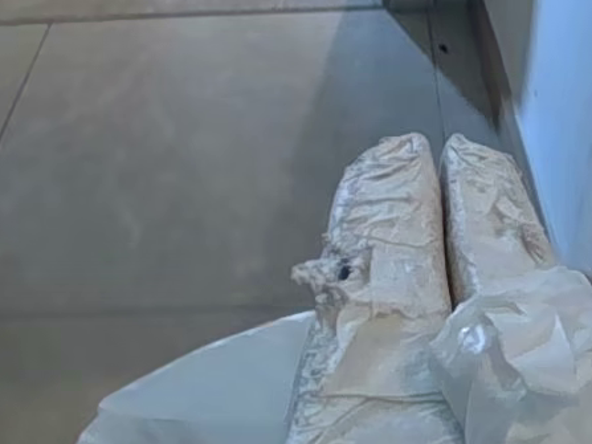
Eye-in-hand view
| the spot at pixel [159, 45] depth | 1.4 meters. |
| true distance the spot at pixel [323, 47] to the spot at pixel [481, 108] | 0.3 meters. |
| deeper of the spot at pixel [24, 435] and the spot at pixel [119, 4] | The spot at pixel [119, 4]. |
| range to the spot at pixel [481, 108] | 1.2 meters. |
| camera depth of the spot at pixel [244, 61] | 1.3 meters. |
| the spot at pixel [122, 142] depth value | 1.2 meters. |
| the spot at pixel [244, 61] → the spot at pixel [24, 435] length | 0.7 meters. |
